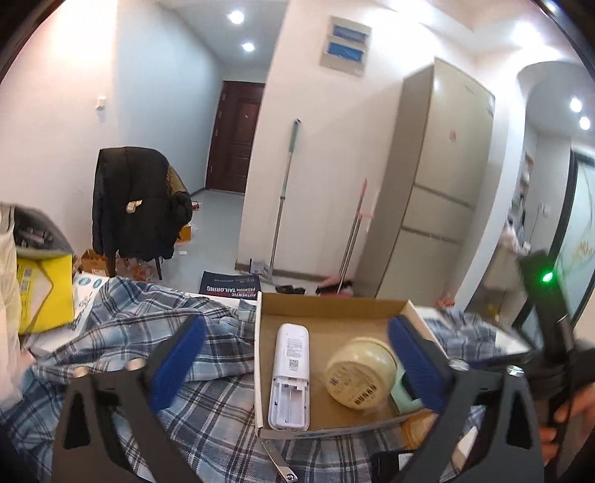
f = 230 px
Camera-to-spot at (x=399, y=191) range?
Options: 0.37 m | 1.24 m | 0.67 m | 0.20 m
1.24 m
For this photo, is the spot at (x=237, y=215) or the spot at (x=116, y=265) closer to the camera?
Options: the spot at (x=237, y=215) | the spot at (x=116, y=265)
the spot at (x=116, y=265)
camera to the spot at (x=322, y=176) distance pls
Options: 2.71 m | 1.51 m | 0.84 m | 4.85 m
1.51 m
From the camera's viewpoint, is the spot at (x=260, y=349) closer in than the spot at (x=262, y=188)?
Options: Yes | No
Yes
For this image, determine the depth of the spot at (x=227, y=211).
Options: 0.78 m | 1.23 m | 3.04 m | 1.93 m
3.04 m
